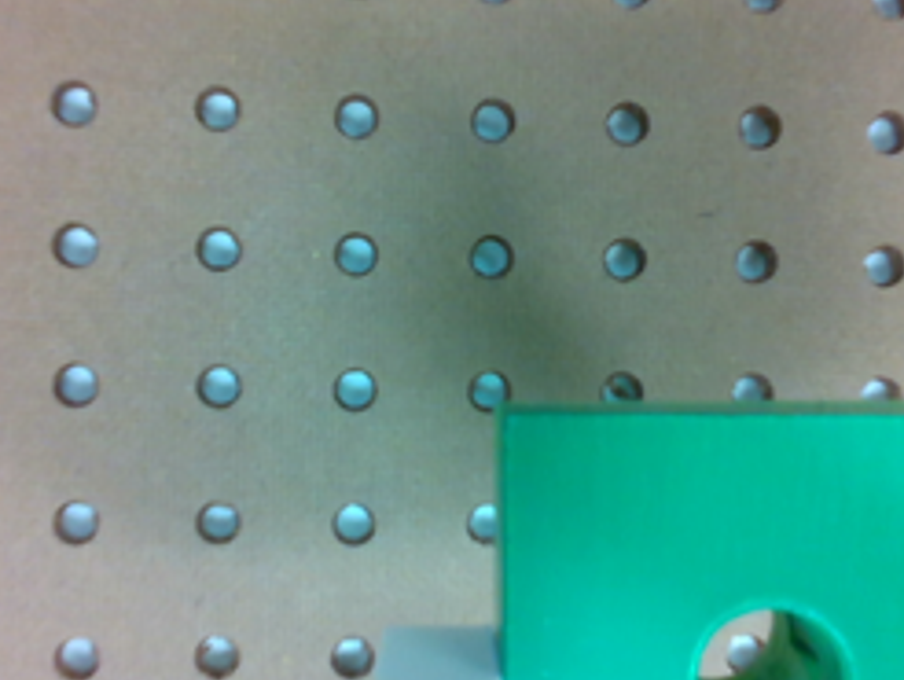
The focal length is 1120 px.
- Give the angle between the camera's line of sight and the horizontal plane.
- Around 86°
